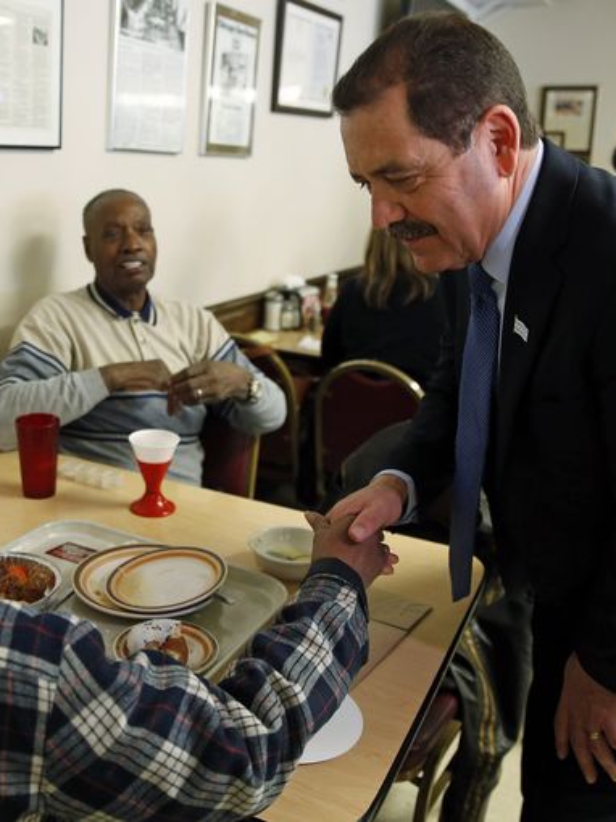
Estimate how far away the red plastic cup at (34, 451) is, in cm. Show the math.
Endpoints: (37, 413), (37, 500)
Actual size ≈ 17.0 cm
Size in pixels = 500 - 413 = 87 px
Focal length ≈ 850 px
Distance = focal length · actual size / size in pixels = 850 · 17.0 / 87 = 166.1 cm
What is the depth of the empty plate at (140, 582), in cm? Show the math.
Endpoints: (72, 580), (224, 580)
Actual size ≈ 23.5 cm
Size in pixels = 224 - 72 = 152 px
Distance = focal length · actual size / size in pixels = 850 · 23.5 / 152 = 131.4 cm
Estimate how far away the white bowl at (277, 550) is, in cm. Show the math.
Endpoints: (250, 547), (312, 547)
Actual size ≈ 10.6 cm
Size in pixels = 312 - 250 = 62 px
Distance = focal length · actual size / size in pixels = 850 · 10.6 / 62 = 145.3 cm
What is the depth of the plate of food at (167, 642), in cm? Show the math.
Endpoints: (115, 637), (217, 659)
Actual size ≈ 14.2 cm
Size in pixels = √((217 - 115)² + (659 - 637)²) = 104 px
Distance = focal length · actual size / size in pixels = 850 · 14.2 / 104 = 116.1 cm
